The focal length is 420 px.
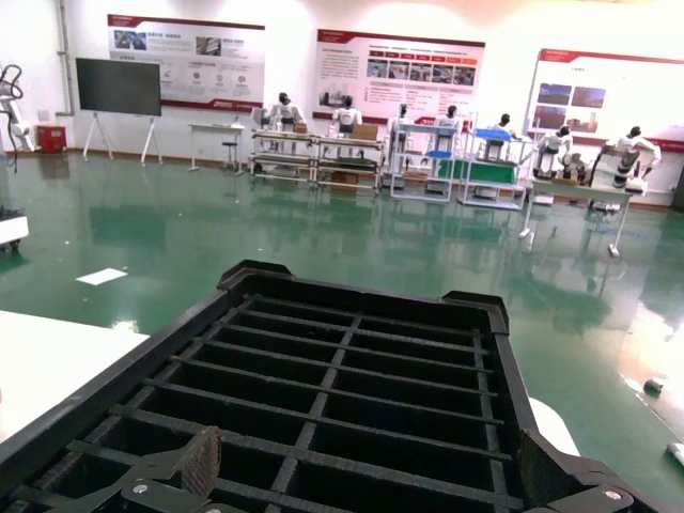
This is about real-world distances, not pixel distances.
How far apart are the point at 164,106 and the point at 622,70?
6.57 metres

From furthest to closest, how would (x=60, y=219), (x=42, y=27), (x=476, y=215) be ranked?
1. (x=42, y=27)
2. (x=476, y=215)
3. (x=60, y=219)

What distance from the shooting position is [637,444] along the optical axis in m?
1.65

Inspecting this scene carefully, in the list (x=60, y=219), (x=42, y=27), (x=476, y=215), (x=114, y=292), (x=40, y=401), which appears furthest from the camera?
(x=42, y=27)

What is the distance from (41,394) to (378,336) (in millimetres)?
426

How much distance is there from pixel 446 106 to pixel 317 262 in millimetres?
3939

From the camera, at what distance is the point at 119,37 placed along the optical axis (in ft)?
20.53

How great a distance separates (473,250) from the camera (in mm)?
3917

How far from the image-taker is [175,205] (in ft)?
14.90

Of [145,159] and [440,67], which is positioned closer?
[440,67]

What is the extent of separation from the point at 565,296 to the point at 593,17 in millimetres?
4599

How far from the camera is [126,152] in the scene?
21.763ft

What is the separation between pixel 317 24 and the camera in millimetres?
5971

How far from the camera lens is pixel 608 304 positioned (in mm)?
3018

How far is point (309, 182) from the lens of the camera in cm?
633.1

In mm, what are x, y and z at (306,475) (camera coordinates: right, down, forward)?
(-26, 150, 289)

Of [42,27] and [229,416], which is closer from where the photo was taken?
[229,416]

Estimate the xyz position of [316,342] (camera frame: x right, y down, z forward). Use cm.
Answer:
(-2.9, 8.7, 44.1)

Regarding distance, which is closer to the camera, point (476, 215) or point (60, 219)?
point (60, 219)

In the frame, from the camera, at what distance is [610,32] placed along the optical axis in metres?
5.54

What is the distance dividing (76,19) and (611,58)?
25.011 ft

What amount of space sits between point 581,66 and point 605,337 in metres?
4.63

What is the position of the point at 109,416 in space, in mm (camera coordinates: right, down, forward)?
(-177, 119, 313)
